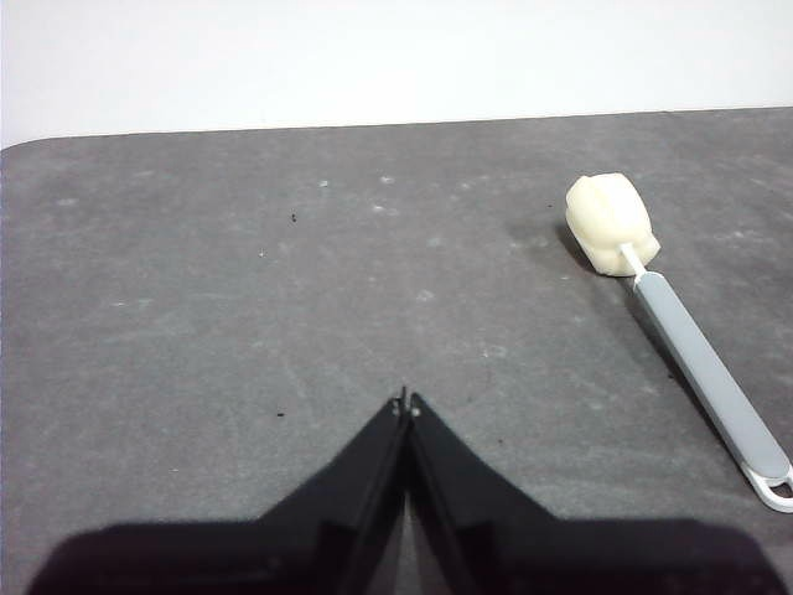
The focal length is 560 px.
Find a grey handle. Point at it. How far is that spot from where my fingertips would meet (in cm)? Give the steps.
Where the fingertips would meet: pixel (405, 412), depth: about 13.3 cm
Grey handle: pixel (747, 436), depth: about 26.6 cm
Ahead = object depth - fingertip depth = 26.6 - 13.3 = 13.3 cm
Right of the fingertips: about 16.1 cm
Down from the fingertips: about 3.8 cm
Distance = sqrt(ahead^2 + right^2 + down^2) = sqrt(13.3^2 + 16.1^2 + 3.8^2) = 21.2 cm
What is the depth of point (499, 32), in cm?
70.7
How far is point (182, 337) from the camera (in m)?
0.355
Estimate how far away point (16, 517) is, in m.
0.245
